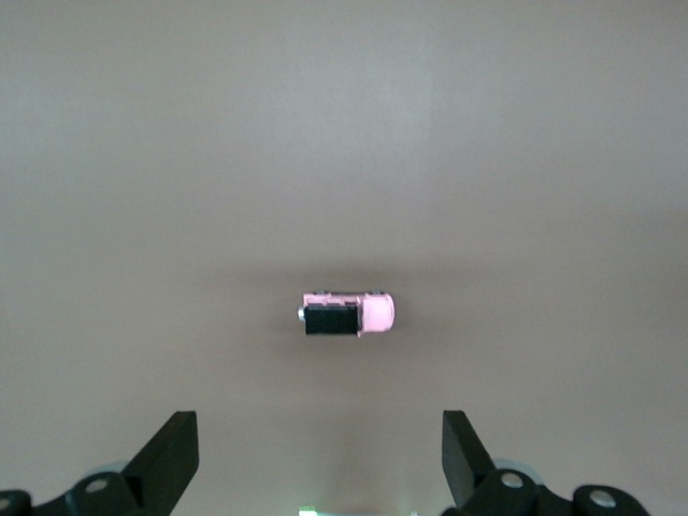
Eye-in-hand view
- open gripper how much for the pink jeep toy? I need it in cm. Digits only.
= 5.5
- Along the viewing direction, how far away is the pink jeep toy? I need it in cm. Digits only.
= 55.7
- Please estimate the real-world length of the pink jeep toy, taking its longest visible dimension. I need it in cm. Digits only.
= 13.0
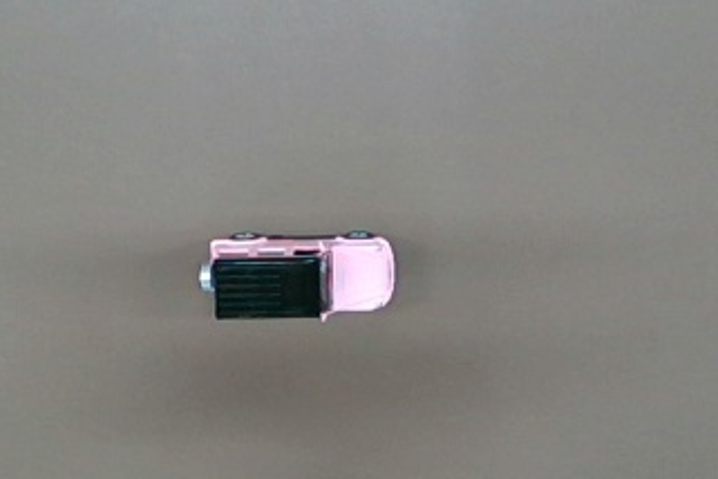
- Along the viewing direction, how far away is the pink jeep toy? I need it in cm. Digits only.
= 57.2
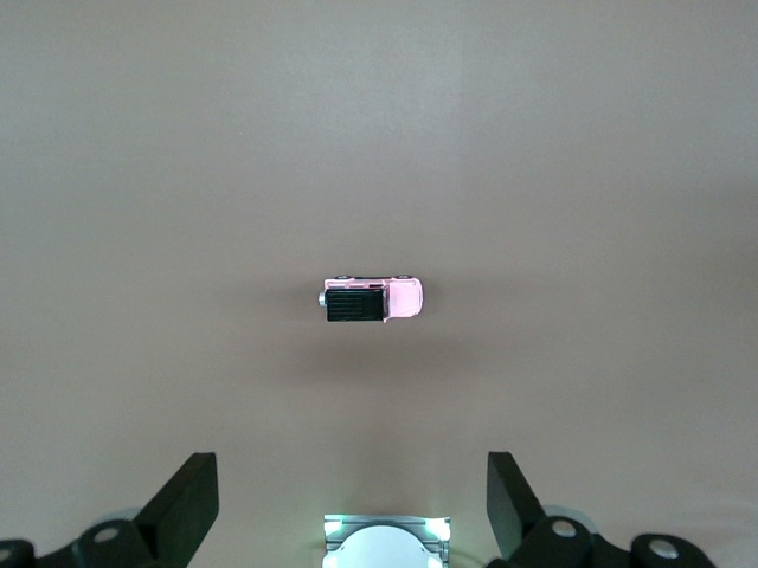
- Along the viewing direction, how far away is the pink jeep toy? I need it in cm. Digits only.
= 56.9
